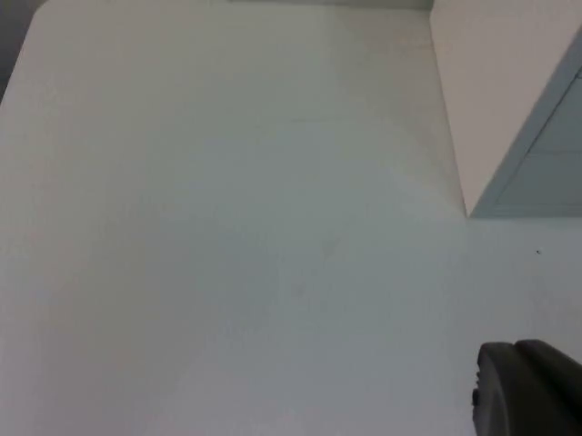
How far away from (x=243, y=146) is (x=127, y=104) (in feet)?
0.407

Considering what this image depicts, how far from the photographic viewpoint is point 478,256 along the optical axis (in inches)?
18.95

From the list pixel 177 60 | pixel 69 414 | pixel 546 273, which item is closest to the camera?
pixel 69 414

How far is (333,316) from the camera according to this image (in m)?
0.450

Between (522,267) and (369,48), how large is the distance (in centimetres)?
27.8

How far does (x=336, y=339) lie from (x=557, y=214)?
0.231 m

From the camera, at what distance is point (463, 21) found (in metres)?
0.508

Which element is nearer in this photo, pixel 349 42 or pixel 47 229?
pixel 47 229

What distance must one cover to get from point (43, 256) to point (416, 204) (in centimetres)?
32.4

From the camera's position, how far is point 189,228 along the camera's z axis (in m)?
0.486

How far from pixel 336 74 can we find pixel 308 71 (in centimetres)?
2.9

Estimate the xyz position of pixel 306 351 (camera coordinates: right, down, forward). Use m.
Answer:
(0.009, 0.097, 0.436)

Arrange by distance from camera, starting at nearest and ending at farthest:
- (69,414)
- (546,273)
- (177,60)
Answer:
(69,414) → (546,273) → (177,60)

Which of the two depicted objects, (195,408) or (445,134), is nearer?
(195,408)

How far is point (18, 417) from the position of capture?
406 mm

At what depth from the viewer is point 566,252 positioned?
0.486 m

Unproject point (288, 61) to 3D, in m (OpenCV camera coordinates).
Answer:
(-0.006, -0.175, 0.585)

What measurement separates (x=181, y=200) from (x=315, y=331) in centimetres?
16.8

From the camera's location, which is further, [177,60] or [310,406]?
[177,60]

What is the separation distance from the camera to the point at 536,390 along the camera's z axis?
0.309 ft

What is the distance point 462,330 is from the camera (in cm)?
44.9

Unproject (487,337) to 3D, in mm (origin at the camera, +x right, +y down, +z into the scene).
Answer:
(154, 87, 446)

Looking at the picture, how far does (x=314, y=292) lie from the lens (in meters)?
0.460
